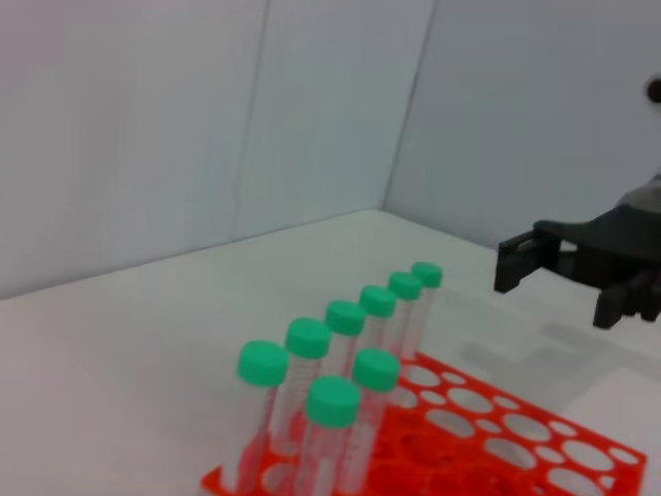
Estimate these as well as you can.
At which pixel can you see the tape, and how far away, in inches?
tape not visible
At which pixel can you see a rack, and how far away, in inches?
(x=496, y=443), 14.6 inches
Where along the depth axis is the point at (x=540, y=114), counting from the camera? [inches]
34.0
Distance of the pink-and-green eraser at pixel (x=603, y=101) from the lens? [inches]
not visible
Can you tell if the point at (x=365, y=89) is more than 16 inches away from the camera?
yes
